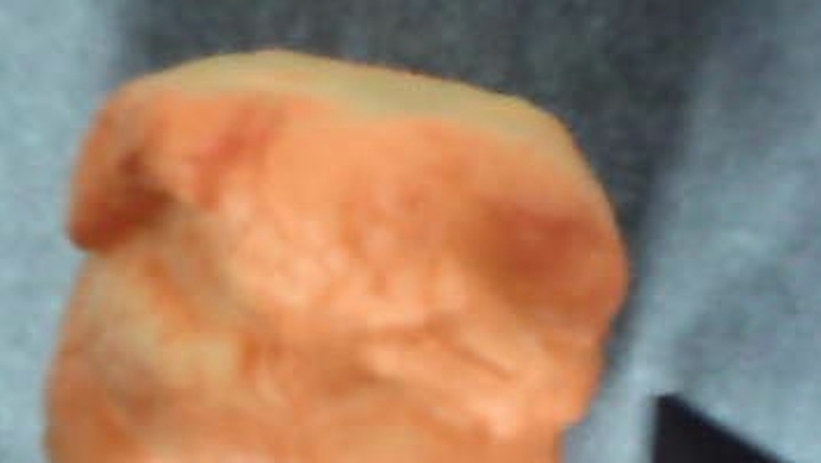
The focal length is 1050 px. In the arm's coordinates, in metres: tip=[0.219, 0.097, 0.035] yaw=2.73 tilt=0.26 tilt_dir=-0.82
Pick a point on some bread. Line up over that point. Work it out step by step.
Bread: at (329, 440)
Going straight down, the gripper lands at: (319, 432)
Offset right in the image ≈ 0.008 m
Offset up in the image ≈ 0.018 m
Image right, in the arm's axes = (cos(yaw), sin(yaw)) = (cos(2.73), sin(2.73)) = (-0.916, 0.400)
Image up, in the arm's axes = (-sin(yaw), cos(yaw)) = (-0.400, -0.916)
Move = offset right · image right + offset up · image up = 0.008 · (-0.916, 0.400) + 0.018 · (-0.400, -0.916) = (-0.015, -0.013) m
New position = tip + move = (0.219, 0.097) + (-0.015, -0.013) = (0.204, 0.084) m
Length of the move = √((-0.015)² + (-0.013)²) = 0.01985 m
Lined up to begin with (within 0.02 m)? 0.01985 < 0.02, so yes
